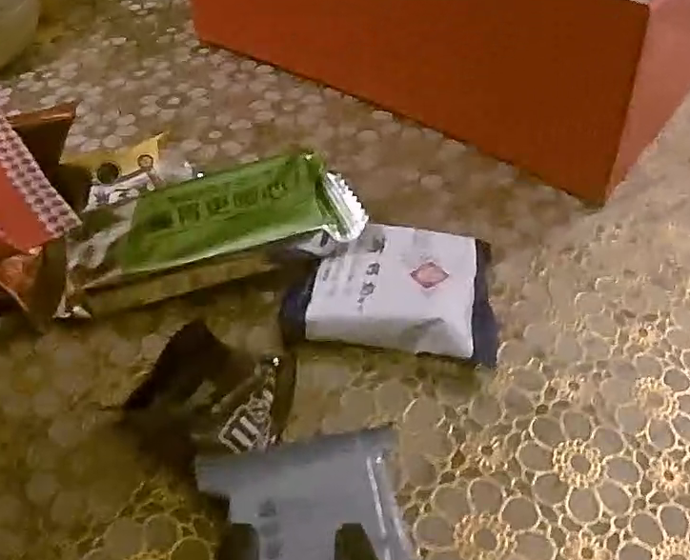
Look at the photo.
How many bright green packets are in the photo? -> There is one bright green packet.
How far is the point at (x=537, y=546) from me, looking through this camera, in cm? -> about 21.0 cm
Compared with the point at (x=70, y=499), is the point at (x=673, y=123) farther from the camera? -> yes
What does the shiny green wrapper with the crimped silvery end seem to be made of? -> Plastic film
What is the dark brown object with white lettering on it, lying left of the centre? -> A packet of M&M's
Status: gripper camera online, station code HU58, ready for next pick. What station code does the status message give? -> The station code is HU58.
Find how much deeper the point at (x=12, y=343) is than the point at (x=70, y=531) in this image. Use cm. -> about 5.7 cm
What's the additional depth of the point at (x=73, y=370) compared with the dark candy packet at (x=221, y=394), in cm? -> about 4.2 cm
